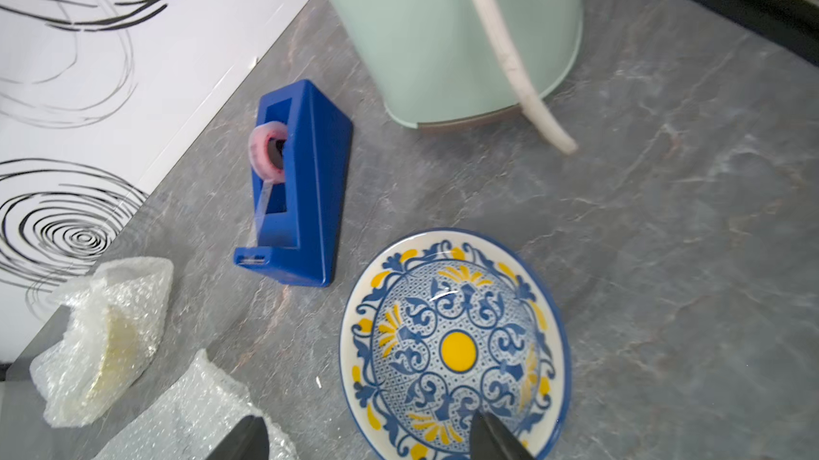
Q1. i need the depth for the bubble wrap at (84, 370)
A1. Roughly 352 mm from the viewpoint.

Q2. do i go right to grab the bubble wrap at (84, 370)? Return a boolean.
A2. false

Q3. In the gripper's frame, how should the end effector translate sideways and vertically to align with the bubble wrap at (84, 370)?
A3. You'd move 312 mm to the left and 183 mm down.

